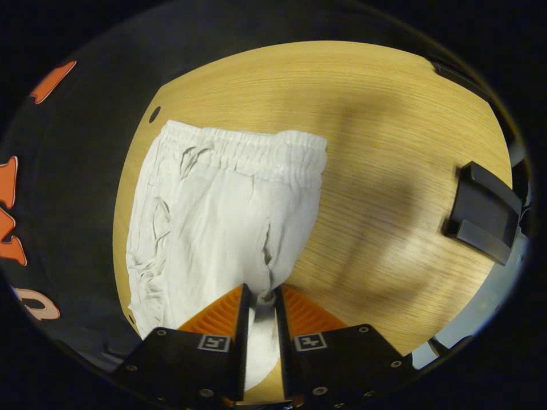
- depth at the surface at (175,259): 179 millimetres.
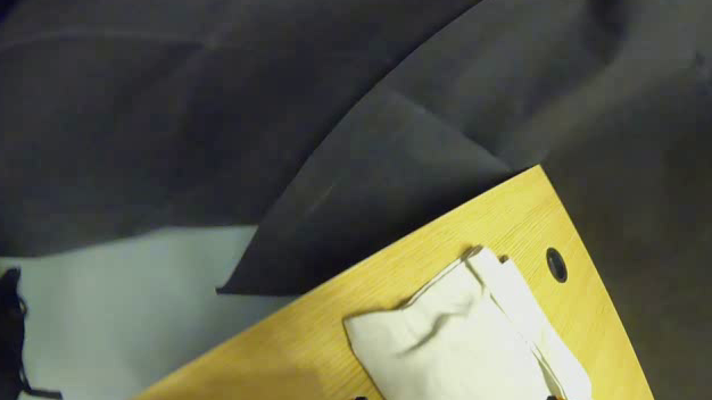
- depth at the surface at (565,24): 341 millimetres.
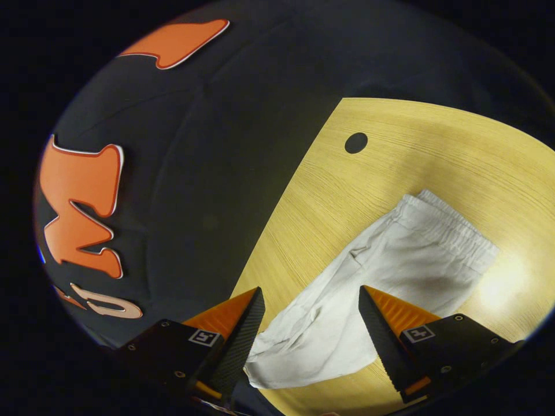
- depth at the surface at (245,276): 562 millimetres.
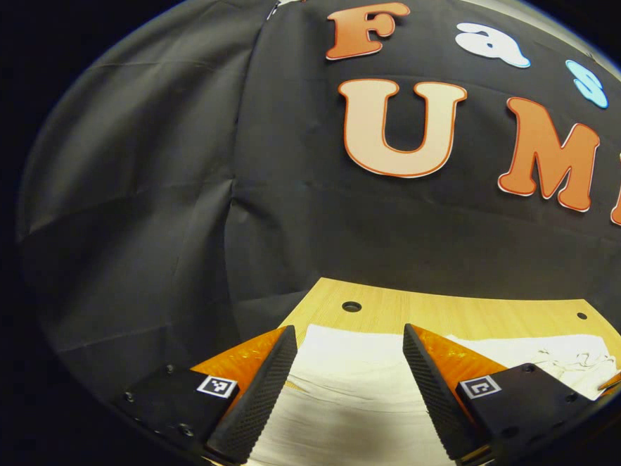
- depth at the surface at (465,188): 469 millimetres.
